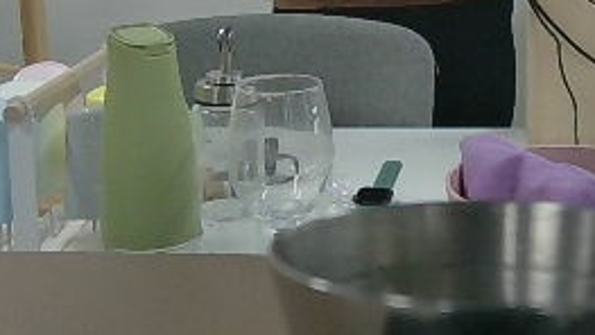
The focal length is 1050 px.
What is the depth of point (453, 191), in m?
0.845
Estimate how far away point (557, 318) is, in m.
0.195
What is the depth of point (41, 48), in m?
1.065
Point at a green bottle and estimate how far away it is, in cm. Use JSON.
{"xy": [148, 159], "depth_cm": 71.7}
